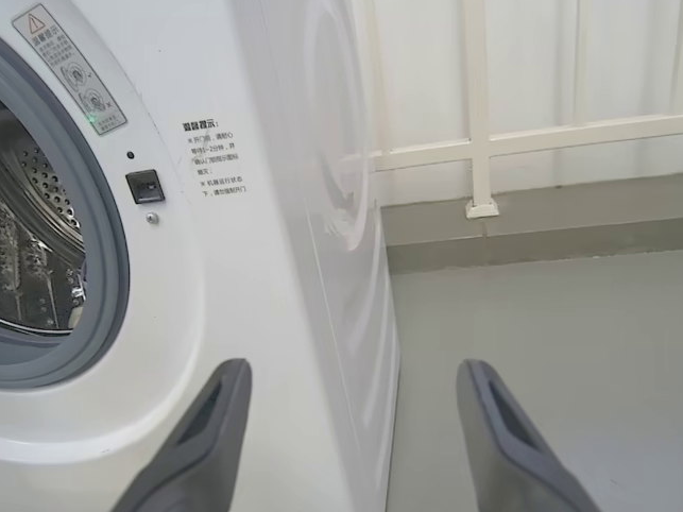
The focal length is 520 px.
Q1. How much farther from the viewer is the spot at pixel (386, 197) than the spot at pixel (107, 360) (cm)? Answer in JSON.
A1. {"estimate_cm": 73.6}

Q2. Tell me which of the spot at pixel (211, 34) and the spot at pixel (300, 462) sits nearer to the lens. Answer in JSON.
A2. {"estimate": "spot at pixel (211, 34)"}

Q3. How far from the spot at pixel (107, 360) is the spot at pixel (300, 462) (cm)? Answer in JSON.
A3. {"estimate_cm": 18.5}

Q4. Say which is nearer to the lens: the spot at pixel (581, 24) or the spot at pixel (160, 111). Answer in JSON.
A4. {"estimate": "spot at pixel (160, 111)"}

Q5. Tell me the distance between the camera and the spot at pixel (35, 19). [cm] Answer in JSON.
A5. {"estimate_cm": 31.9}

